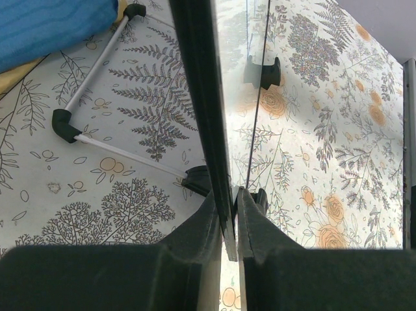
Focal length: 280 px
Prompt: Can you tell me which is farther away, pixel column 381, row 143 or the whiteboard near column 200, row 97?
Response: Pixel column 381, row 143.

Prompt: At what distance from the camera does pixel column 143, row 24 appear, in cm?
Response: Roughly 28.0 cm.

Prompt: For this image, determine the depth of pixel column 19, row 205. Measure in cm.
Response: Roughly 17.6 cm.

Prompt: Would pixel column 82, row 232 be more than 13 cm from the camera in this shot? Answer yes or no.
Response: Yes.

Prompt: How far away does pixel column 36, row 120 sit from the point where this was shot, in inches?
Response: Roughly 7.9 in.

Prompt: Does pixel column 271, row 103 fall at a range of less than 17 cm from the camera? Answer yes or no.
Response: No.

